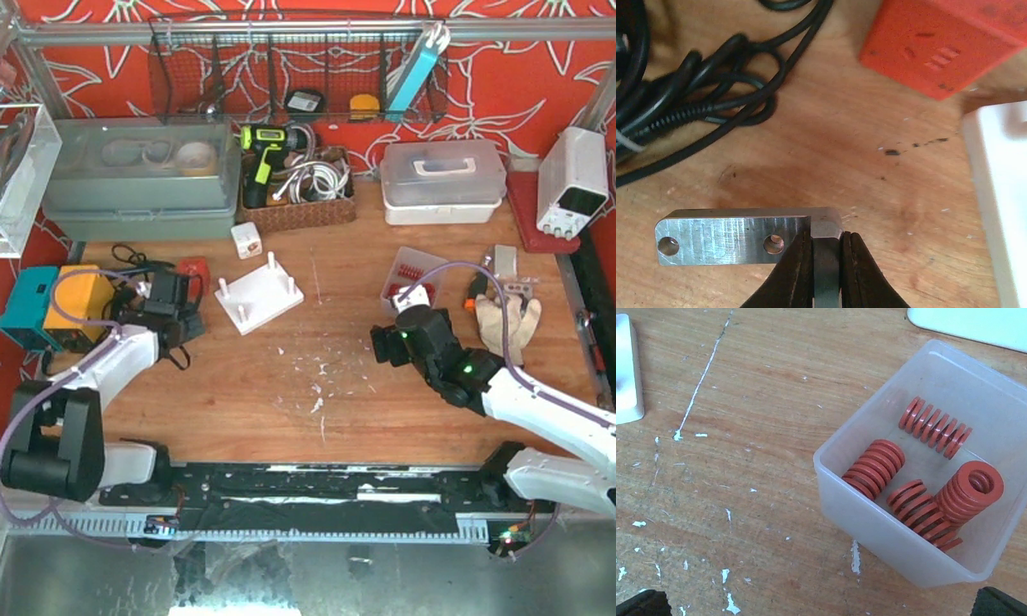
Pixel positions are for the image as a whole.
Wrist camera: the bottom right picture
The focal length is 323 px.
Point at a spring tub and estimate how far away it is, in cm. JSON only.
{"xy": [941, 461], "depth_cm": 26.7}
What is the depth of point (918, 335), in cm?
34.4
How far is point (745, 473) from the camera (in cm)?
25.2
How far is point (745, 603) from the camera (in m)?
0.208
